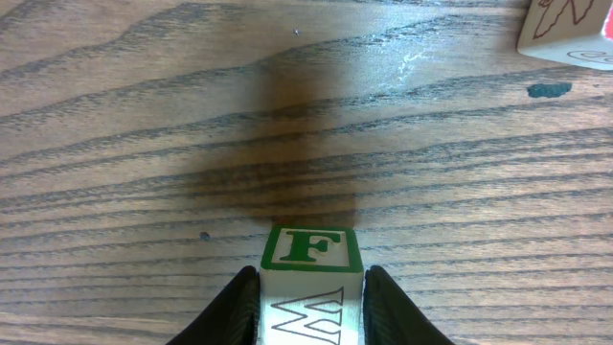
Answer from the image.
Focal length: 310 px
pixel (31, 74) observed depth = 0.103 m
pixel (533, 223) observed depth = 0.111 m
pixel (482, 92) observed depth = 0.100 m
